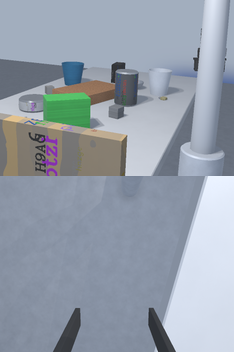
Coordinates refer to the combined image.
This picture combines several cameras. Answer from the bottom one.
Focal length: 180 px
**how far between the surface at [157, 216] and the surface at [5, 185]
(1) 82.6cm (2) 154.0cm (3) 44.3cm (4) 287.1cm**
1

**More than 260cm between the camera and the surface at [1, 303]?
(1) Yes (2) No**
2

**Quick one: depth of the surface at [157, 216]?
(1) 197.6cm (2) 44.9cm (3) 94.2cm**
3

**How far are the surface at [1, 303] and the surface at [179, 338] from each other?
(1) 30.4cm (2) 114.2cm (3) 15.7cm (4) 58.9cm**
2

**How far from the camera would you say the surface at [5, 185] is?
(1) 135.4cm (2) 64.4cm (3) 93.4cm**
3

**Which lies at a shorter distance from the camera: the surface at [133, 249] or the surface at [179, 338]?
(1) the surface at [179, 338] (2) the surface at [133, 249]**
1

